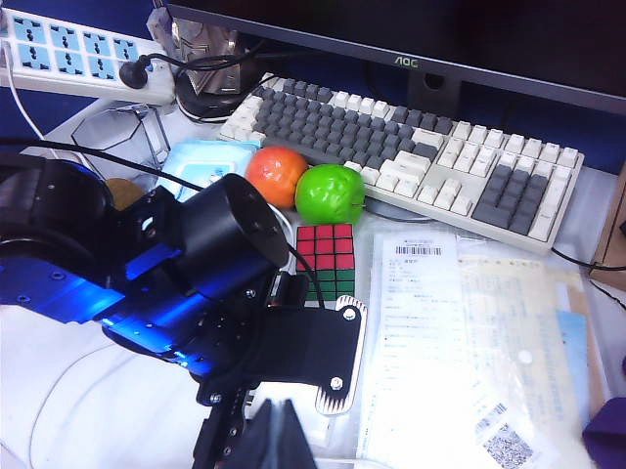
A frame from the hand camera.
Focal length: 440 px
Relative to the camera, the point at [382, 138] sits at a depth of 55.7 centimetres.
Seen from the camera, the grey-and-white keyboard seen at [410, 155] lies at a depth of 53.5 centimetres.
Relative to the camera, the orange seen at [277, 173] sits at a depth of 50.6 centimetres.
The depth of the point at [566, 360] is 39.9 centimetres.
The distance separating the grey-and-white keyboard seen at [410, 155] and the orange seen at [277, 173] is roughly 16.2 centimetres.
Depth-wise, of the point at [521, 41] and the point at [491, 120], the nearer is the point at [521, 41].
